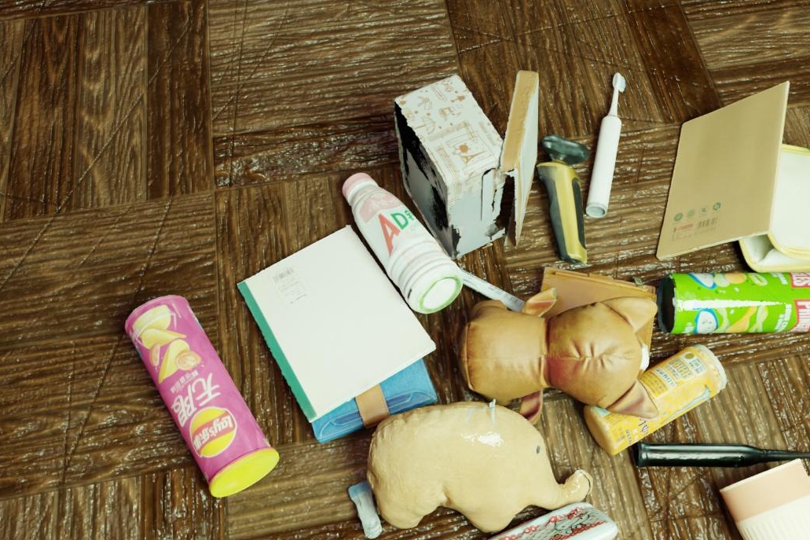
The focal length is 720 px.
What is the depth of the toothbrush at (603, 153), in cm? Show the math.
Edges: (619, 73), (595, 217)
Real span across the line of sight ≈ 18.7 cm
Span in pixels = √((619 - 595)² + (217 - 73)²) = 146 px
Distance = focal length × real span / span in pixels = 720 × 18.7 / 146 = 92.2 cm
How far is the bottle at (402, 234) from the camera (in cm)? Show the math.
Edges: (353, 174), (447, 306)
Real span across the line of sight ≈ 18.6 cm
Span in pixels = √((447 - 353)² + (306 - 174)²) = 162 px
Distance = focal length × real span / span in pixels = 720 × 18.6 / 162 = 82.7 cm
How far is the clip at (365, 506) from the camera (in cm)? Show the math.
Edges: (357, 483), (376, 537)
Real span across the line of sight ≈ 5.8 cm
Span in pixels = √((376 - 357)² + (537 - 483)²) = 57 px
Distance = focal length × real span / span in pixels = 720 × 5.8 / 57 = 73.3 cm
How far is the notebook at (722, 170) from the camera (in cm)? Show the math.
Edges: (787, 82), (658, 258)
Real span across the line of sight ≈ 25.6 cm
Span in pixels = √((787 - 658)² + (258 - 82)²) = 218 px
Distance = focal length × real span / span in pixels = 720 × 25.6 / 218 = 84.6 cm
